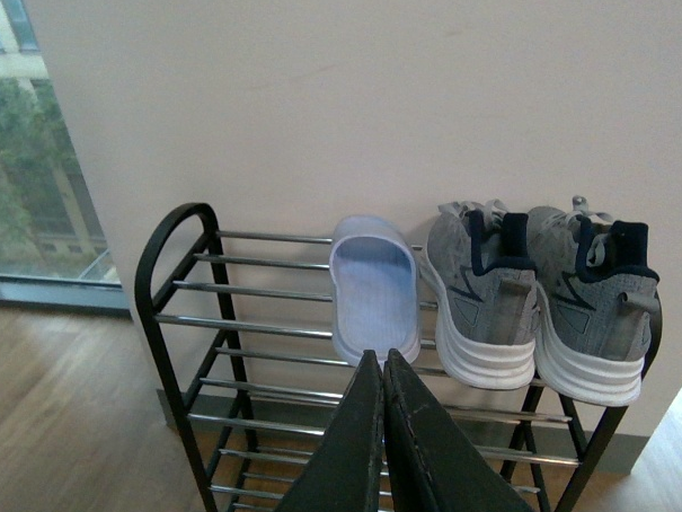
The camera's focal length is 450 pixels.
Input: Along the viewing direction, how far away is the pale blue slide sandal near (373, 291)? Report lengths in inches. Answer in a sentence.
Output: The range from the camera to the pale blue slide sandal near (373, 291) is 18.1 inches.
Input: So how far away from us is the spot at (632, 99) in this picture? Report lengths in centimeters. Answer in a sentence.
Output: The range from the camera to the spot at (632, 99) is 48.8 centimeters.
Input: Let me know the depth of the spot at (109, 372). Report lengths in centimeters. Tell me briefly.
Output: The depth of the spot at (109, 372) is 116.2 centimeters.
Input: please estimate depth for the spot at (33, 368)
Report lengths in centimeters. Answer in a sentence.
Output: The camera sees the spot at (33, 368) at a depth of 118.1 centimeters.
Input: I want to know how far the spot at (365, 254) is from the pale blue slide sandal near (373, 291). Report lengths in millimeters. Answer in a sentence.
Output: The distance of the spot at (365, 254) from the pale blue slide sandal near (373, 291) is about 55 millimeters.
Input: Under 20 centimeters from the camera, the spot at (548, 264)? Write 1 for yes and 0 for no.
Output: 0
